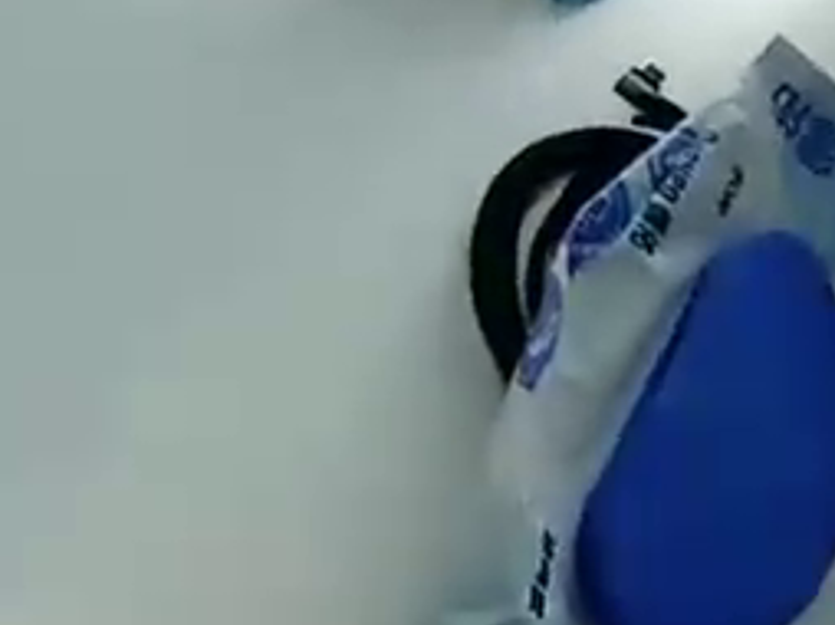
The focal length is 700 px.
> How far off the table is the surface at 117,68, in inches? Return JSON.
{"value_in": 0.0}
